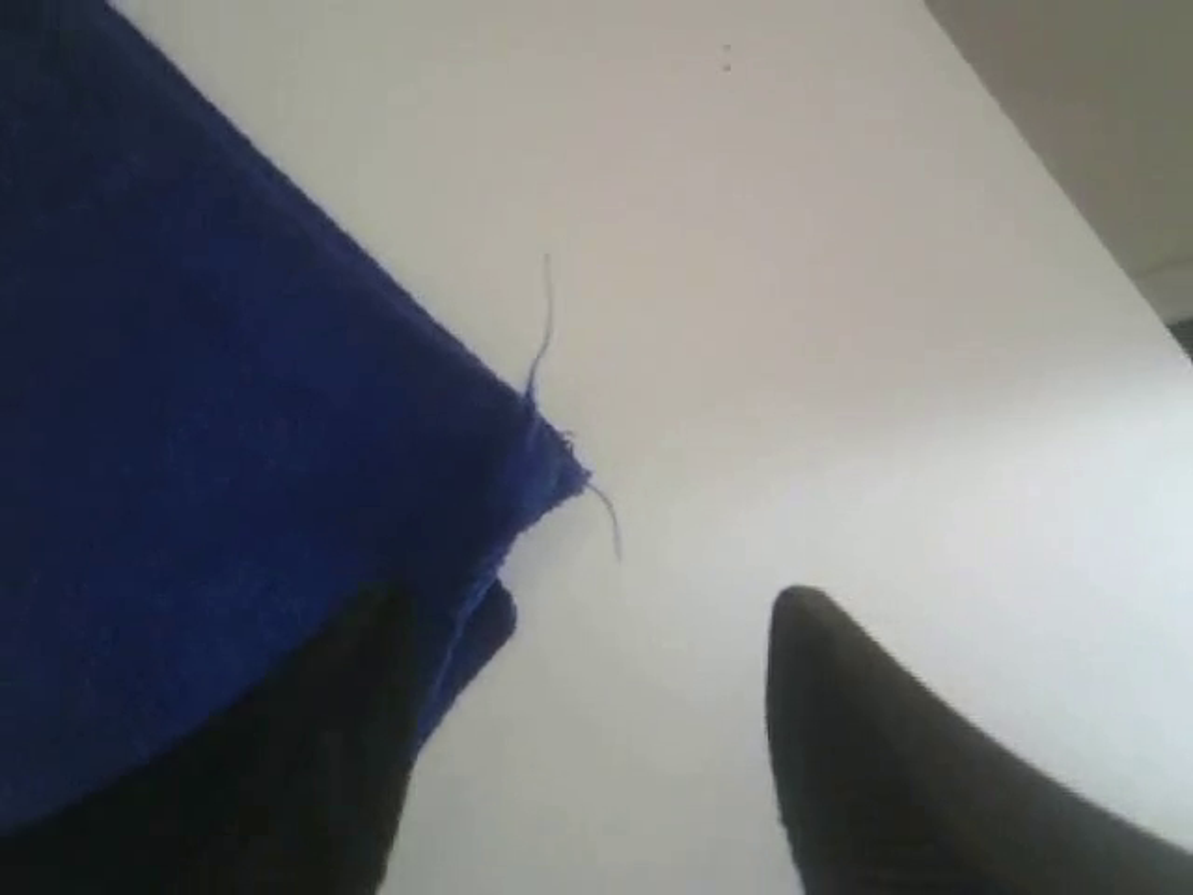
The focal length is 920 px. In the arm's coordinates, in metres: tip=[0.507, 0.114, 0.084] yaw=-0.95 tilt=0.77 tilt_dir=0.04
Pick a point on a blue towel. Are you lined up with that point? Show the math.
Blue towel: pixel (246, 437)
Going straight down, the gripper lands at: (408, 652)
Gap right in the picture ≈ -0.035 m
Gap up in the picture ≈ 0.040 m
Picture right, in the arm's axes = (cos(yaw), sin(yaw)) = (cos(-0.95), sin(-0.95)) = (0.582, -0.813)
Picture up, in the arm's axes = (-sin(yaw), cos(yaw)) = (0.813, 0.582)
Move = gap right × picture right + gap up × picture up = -0.035 × (0.582, -0.813) + 0.040 × (0.813, 0.582) = (0.012, 0.052) m
Goal = tip + move = (0.507, 0.114) + (0.012, 0.052) = (0.519, 0.166) m
Length of the move = √(0.012² + 0.052²) = 0.053 m
Lined up (within 0.02 m)? 0.053 ≥ 0.02, so no
